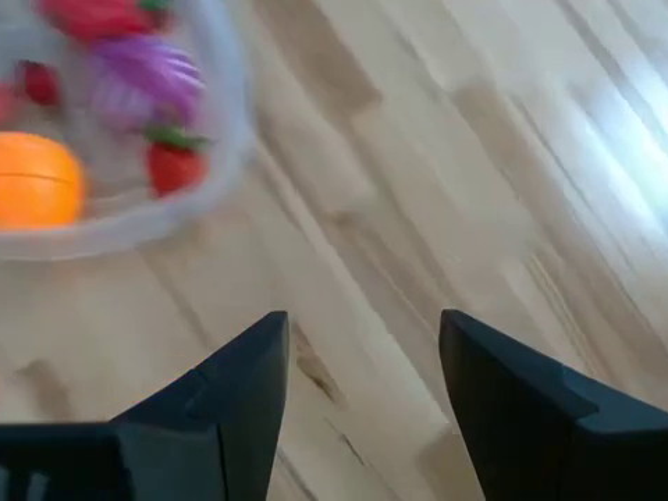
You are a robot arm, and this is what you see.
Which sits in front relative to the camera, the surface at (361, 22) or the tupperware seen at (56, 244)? tupperware seen at (56, 244)
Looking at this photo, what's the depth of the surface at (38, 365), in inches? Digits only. 9.0
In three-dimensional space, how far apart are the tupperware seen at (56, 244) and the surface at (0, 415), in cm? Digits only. 8.9
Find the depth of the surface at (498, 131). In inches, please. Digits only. 12.7
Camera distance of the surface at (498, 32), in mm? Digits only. 340
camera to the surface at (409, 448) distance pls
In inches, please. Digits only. 10.5
